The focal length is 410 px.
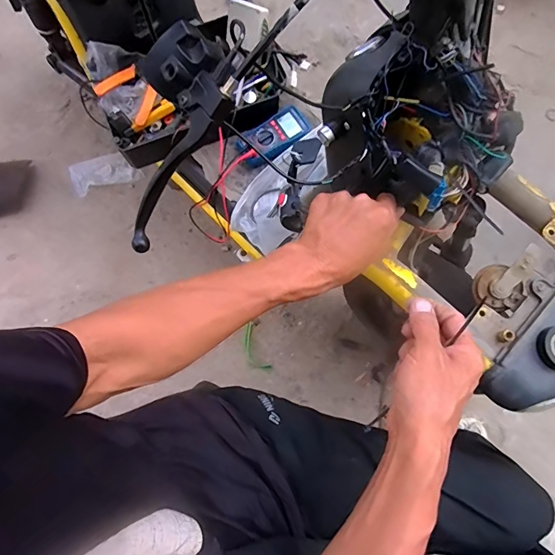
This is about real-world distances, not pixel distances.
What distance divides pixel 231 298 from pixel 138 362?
103 millimetres

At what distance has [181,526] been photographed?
312 mm

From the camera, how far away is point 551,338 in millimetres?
486

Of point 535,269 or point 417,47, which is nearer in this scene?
point 417,47

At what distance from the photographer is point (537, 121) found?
49.64 inches

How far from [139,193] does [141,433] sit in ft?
2.92

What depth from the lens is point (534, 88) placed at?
1.29m

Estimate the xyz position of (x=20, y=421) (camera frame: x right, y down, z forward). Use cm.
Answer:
(-15.5, 8.7, 24.9)

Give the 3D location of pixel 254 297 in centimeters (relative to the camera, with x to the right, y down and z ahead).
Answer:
(-2.2, 1.9, 40.5)

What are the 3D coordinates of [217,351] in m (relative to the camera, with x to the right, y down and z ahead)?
(-0.151, 0.186, 1.034)

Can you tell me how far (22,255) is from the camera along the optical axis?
1101 millimetres

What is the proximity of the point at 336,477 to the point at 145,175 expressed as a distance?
38.19 inches

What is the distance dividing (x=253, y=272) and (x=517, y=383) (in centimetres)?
34.2

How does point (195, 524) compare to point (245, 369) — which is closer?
point (195, 524)

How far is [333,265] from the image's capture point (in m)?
0.41

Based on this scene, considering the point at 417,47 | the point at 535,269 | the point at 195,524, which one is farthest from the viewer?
the point at 535,269

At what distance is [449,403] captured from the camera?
0.34 m

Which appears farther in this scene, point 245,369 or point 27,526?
point 245,369

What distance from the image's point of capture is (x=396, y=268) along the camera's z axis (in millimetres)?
537

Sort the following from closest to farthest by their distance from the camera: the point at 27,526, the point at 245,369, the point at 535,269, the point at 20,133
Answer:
the point at 27,526, the point at 535,269, the point at 245,369, the point at 20,133

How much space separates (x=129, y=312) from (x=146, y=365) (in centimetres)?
5.1

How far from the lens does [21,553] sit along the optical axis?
0.659 feet

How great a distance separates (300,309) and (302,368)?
0.508 feet
